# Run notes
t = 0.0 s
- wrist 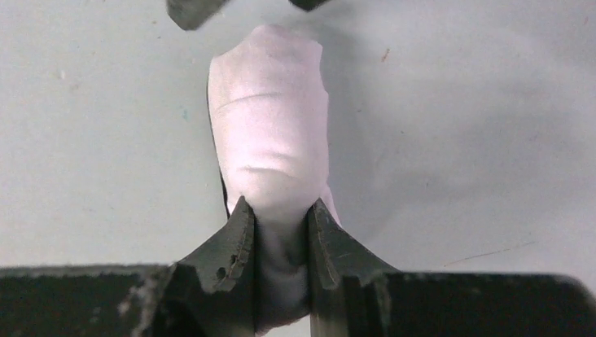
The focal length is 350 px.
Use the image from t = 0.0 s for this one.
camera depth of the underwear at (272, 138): 12.5 cm
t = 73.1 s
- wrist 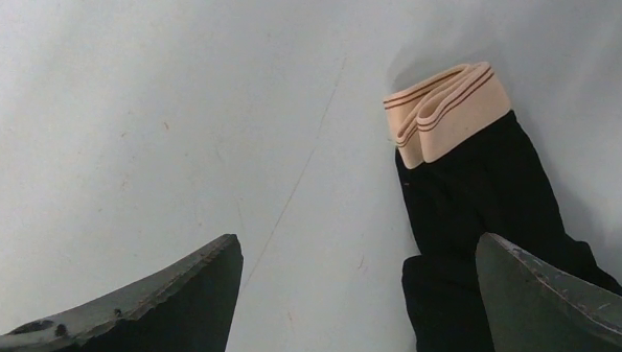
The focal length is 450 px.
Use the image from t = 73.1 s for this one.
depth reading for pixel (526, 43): 30.1 cm
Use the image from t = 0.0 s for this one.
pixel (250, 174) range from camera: 12.5 cm
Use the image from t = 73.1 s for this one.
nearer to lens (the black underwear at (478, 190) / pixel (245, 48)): the black underwear at (478, 190)
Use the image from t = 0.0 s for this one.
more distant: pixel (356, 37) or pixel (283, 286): pixel (356, 37)
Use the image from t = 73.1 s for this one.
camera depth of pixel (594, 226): 26.7 cm
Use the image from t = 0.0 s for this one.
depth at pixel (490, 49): 19.1 cm
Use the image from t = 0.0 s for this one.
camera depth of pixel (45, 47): 14.0 cm
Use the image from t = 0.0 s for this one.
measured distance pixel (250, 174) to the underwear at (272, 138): 1.5 cm
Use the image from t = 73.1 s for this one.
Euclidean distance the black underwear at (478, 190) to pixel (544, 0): 15.1 cm
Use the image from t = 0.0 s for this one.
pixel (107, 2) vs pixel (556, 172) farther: pixel (556, 172)
